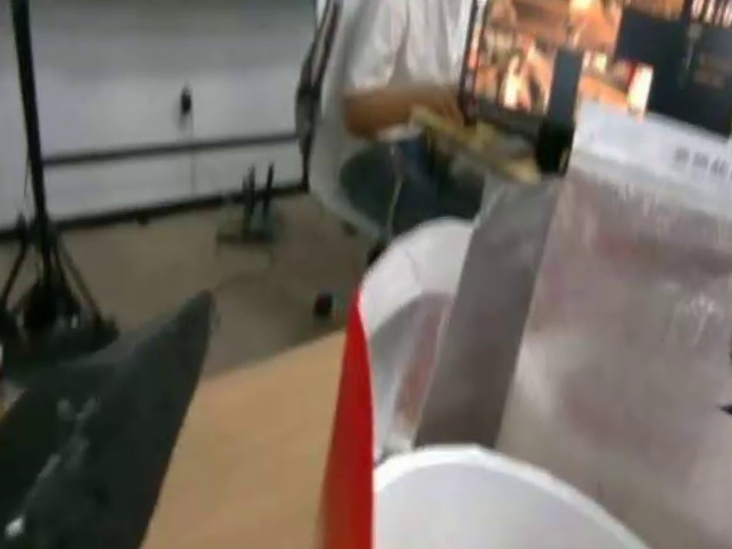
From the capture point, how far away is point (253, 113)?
127.66 inches

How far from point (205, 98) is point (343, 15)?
3.966 feet

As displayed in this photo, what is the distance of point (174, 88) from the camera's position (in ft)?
9.683

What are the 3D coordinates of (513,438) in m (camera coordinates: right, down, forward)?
(0.098, 0.081, 0.394)

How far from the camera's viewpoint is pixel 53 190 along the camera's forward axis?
275.9 cm

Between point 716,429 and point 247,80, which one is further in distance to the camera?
point 247,80

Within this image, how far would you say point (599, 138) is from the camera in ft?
1.133

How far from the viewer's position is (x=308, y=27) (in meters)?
3.256

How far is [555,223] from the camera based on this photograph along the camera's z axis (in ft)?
1.198

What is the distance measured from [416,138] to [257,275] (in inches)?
45.99

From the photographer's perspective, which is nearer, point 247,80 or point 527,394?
point 527,394

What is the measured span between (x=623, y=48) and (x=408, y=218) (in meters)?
0.758

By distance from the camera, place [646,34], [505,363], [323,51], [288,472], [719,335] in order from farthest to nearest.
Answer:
[323,51], [646,34], [288,472], [505,363], [719,335]

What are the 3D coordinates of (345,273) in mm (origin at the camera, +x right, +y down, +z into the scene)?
(-88, -2, 2912)

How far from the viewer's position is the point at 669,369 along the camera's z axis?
33.3 centimetres

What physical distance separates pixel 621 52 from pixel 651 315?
3.774 ft

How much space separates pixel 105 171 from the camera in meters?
2.864

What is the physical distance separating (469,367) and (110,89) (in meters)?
2.746

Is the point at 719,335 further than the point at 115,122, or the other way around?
the point at 115,122

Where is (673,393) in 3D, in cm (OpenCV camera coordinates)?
(17.5, 5.1, 33.2)

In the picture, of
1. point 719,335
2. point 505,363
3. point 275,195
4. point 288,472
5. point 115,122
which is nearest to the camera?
point 719,335

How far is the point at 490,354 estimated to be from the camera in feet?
1.240

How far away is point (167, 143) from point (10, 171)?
2.116ft
